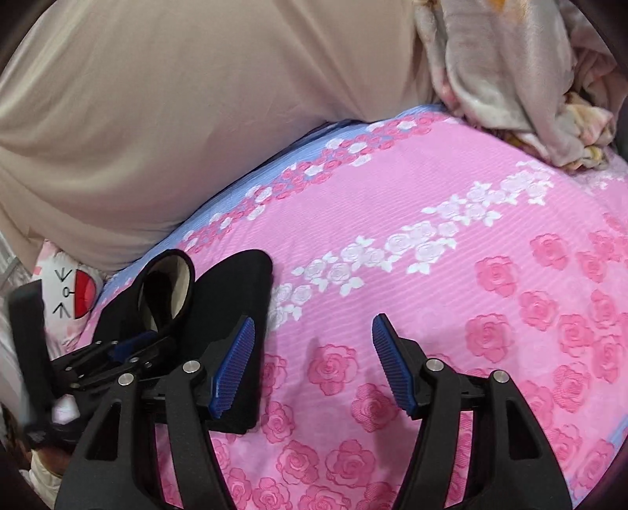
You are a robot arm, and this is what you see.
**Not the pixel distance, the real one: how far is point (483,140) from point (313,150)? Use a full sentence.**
The distance of point (483,140) from point (313,150) is about 31.9 cm.

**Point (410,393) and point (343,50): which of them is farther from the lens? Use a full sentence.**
Comparing how far point (410,393) and point (343,50) are from the camera, the farther is point (343,50).

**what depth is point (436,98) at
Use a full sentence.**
Looking through the camera, point (436,98) is about 37.4 cm away.

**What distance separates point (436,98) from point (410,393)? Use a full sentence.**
Point (410,393) lies at a distance from point (436,98) of about 53.0 cm.

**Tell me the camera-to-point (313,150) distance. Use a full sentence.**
From where the picture was taken, point (313,150) is about 45.4 cm away.

